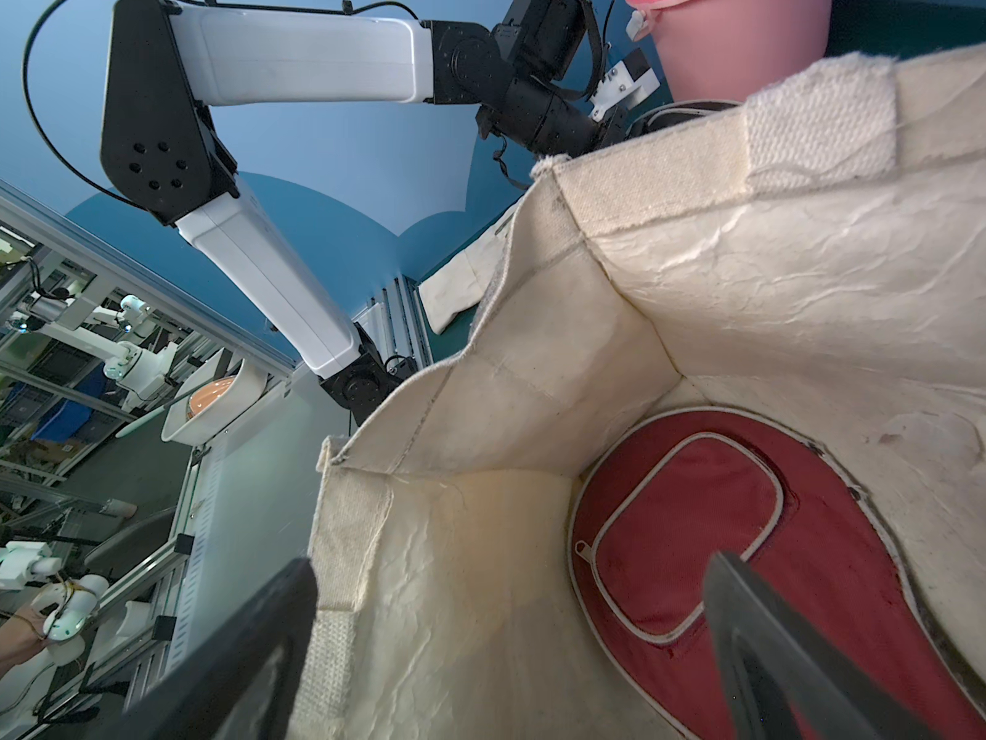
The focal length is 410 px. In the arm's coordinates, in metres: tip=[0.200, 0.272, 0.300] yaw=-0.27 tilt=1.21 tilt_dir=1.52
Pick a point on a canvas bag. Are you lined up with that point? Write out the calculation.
Canvas bag: pixel (816, 260)
Going straight down, the gripper lands at: (692, 674)
Offset right in the picture ≈ 0.108 m
Offset up in the picture ≈ 0.107 m
Picture right, in the arm's axes = (cos(yaw), sin(yaw)) = (cos(-0.27), sin(-0.27)) = (0.964, -0.267)
Picture up, in the arm's axes = (-sin(yaw), cos(yaw)) = (0.267, 0.964)
Move = offset right × picture right + offset up × picture up = 0.108 × (0.964, -0.267) + 0.107 × (0.267, 0.964) = (0.133, 0.074) m
New position = tip + move = (0.200, 0.272) + (0.133, 0.074) = (0.333, 0.346) m
Length of the move = √(0.133² + 0.074²) = 0.152 m
Lined up (within 0.02 m)? 0.152 ≥ 0.02, so no
